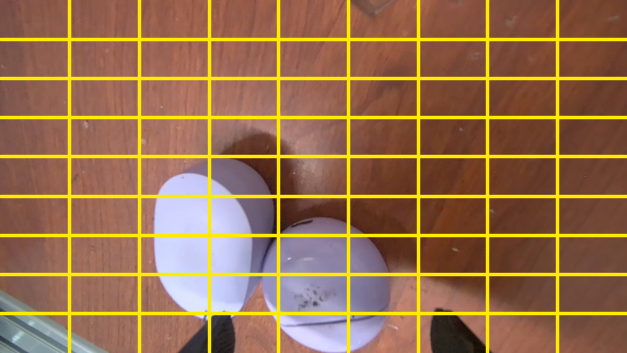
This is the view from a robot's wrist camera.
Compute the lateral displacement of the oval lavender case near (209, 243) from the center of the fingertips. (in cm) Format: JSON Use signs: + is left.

{"left_cm": 4}

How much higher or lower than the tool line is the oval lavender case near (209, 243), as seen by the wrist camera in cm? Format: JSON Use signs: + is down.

{"down_cm": -2}

